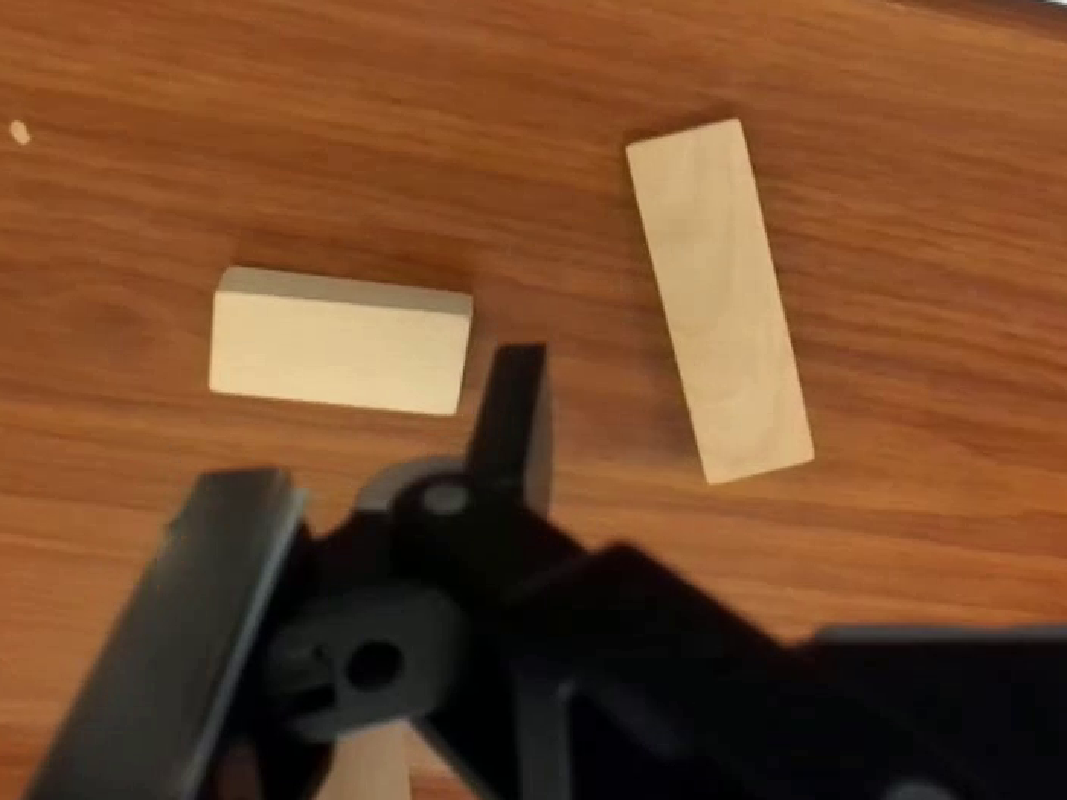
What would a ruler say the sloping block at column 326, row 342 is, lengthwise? About 6.0 cm.
